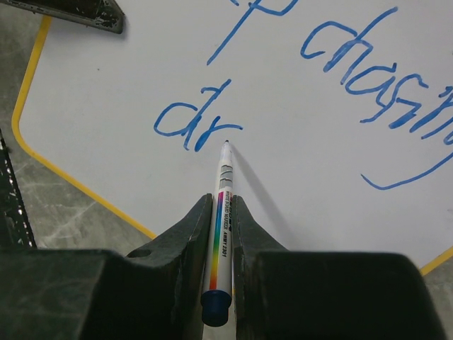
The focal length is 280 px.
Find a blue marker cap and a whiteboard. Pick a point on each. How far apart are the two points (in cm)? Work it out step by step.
Blue marker cap: pixel (216, 301), depth ≈ 9.0 cm
Whiteboard: pixel (328, 92), depth ≈ 18.9 cm
Offset across the image ≈ 11.8 cm
Depth offset = 18.9 - 9.0 = 9.9 cm
Total distance = sqrt(offset across the image^2 + depth offset^2) = sqrt(11.8^2 + 9.9^2) = 15.4 cm
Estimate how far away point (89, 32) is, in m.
0.200
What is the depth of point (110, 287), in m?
0.038
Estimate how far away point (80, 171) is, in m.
0.242
